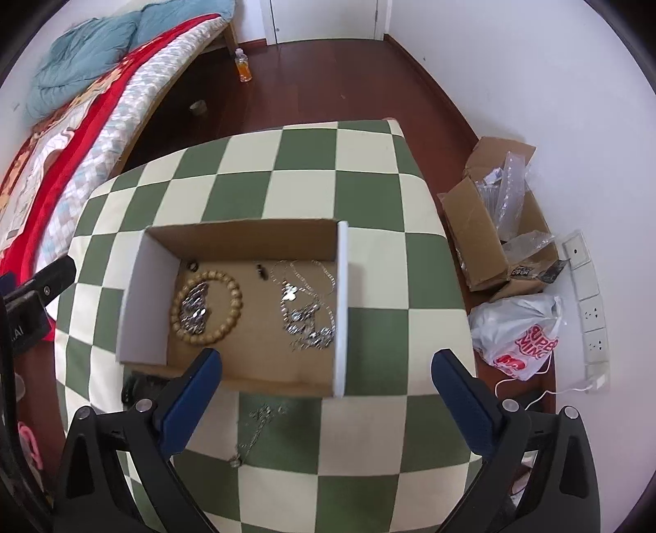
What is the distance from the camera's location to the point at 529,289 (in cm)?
50.8

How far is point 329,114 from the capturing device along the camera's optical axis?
95.3 cm

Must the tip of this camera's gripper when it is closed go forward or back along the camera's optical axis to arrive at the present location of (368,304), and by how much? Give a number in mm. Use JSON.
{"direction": "forward", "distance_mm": 101}

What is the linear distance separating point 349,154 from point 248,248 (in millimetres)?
176

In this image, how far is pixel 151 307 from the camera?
19.6 centimetres

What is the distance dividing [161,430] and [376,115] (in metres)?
1.224

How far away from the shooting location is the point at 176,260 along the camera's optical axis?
0.239 m

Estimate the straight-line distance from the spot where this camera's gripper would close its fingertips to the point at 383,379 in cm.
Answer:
10.8

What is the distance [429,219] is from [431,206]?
19 mm

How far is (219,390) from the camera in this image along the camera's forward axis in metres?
0.206

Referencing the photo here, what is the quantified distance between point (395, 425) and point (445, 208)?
0.662 m

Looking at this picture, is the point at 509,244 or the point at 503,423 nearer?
the point at 503,423

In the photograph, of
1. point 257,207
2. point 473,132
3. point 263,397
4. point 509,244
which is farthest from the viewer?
point 473,132

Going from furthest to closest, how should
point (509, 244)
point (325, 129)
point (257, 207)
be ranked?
point (509, 244), point (325, 129), point (257, 207)

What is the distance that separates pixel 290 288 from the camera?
0.773 ft

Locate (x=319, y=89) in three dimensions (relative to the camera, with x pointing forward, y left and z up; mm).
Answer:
(1035, 34, 974)

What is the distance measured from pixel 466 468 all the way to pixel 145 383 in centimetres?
34.9

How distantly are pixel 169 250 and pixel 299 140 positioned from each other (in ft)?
0.703

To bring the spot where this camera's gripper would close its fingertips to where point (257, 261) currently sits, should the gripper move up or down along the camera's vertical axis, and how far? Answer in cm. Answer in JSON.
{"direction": "up", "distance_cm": 5.3}

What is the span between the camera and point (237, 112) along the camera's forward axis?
0.987 meters

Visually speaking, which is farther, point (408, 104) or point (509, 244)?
point (408, 104)

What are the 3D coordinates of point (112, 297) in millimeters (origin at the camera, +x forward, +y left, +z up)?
(237, 274, -24)

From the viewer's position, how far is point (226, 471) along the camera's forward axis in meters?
0.179

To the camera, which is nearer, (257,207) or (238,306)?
(238,306)

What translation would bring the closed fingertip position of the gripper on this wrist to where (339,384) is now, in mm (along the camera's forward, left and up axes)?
(12, -7, -27)

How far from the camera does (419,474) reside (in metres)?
0.175

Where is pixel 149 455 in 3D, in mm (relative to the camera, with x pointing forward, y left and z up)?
(42, 47, -47)
